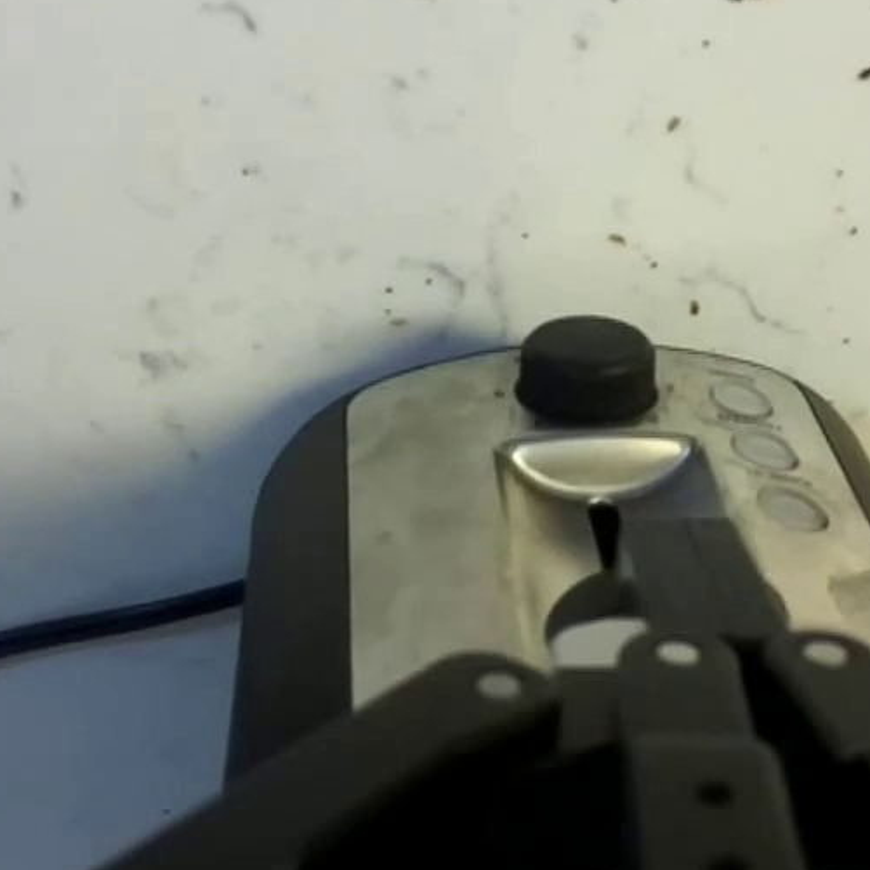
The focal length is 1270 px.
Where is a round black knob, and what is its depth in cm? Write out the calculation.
Location: (589, 369)
Opposite edges: (518, 370), (655, 370)
Size in the image = 655 - 518 = 137 px
Physical size: about 2.8 cm
Depth = focal length * physical size / size in the image = 1270 * 2.8 / 137 = 26.0 cm
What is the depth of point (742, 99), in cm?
27.3
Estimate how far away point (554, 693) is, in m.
0.123
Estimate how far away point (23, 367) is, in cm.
29.6
